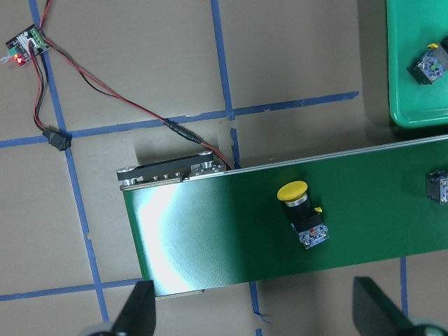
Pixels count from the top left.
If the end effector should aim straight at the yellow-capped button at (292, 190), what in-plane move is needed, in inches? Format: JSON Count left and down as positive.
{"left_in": -2.7, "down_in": -0.2}
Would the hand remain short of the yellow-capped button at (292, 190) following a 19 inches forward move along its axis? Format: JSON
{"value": false}
